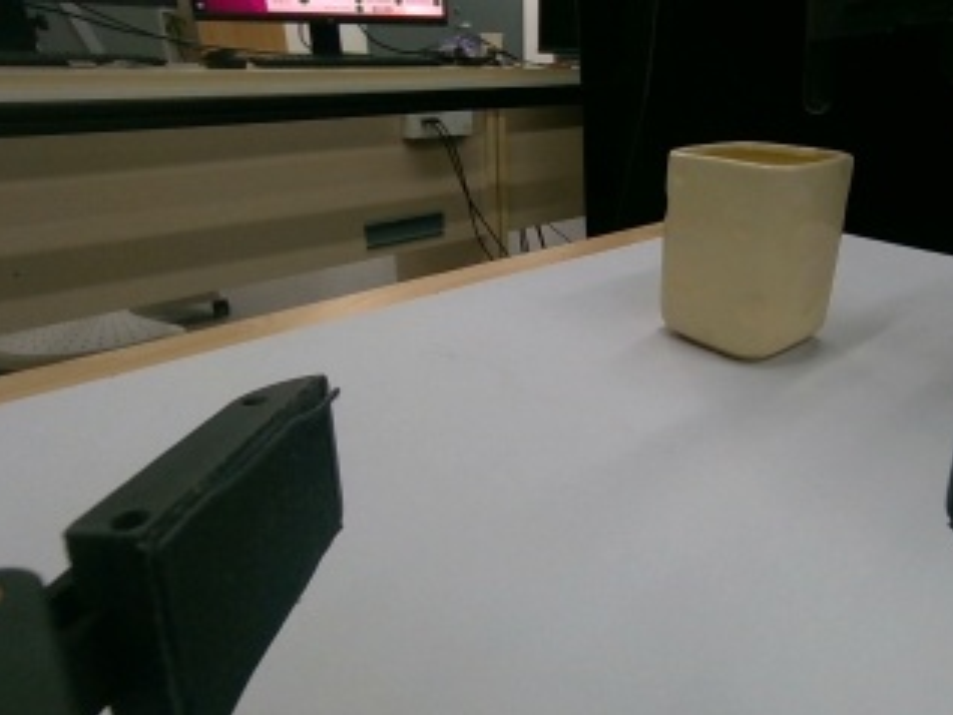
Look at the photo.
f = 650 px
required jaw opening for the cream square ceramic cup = 96 mm
